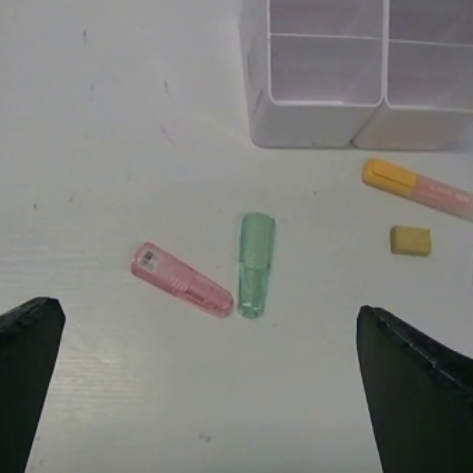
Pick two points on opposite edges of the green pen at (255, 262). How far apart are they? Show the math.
True size ≈ 8.6 cm
Opposite edges: (251, 318), (259, 213)
Size in the image = √((259 - 251)² + (318 - 213)²) = 105 px
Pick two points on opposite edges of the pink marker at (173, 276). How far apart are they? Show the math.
True size ≈ 8.5 cm
Opposite edges: (135, 254), (231, 309)
Size in the image = √((231 - 135)² + (309 - 254)²) = 111 px
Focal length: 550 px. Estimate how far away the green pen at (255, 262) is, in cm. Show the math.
Distance from the camera = focal length × true size / size in the image = 550 × 8.6 / 105 = 45.0 cm
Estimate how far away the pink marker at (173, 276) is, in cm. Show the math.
Distance from the camera = focal length × true size / size in the image = 550 × 8.5 / 111 = 42.1 cm
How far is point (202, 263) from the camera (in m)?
0.442
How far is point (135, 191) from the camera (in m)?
0.451
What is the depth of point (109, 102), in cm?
47.1
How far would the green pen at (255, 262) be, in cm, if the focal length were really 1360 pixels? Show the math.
Distance from the camera = focal length × true size / size in the image = 1360 × 8.6 / 105 = 111.4 cm
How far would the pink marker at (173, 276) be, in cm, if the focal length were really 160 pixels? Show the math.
Distance from the camera = focal length × true size / size in the image = 160 × 8.5 / 111 = 12.3 cm
